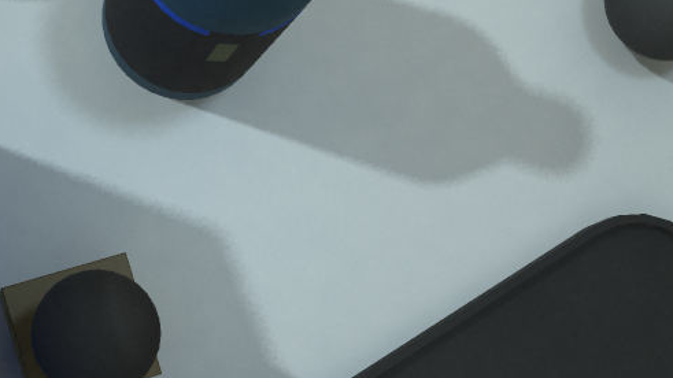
[INFO] the surface at (47, 51) z distance from camera: 574 millimeters.
[INFO] the surface at (235, 85)–the surface at (47, 51) distance: 78 millimeters.
[INFO] the surface at (207, 95) depth: 583 millimeters.
[INFO] measured depth of the surface at (235, 85): 592 millimeters.
[INFO] foreground pick, the surface at (555, 340) vs the surface at (206, 62): The surface at (206, 62).
[INFO] measured distance the surface at (555, 340) to the surface at (206, 62): 204 millimeters.
[INFO] the surface at (58, 249) to the surface at (207, 95) dist: 88 millimeters.
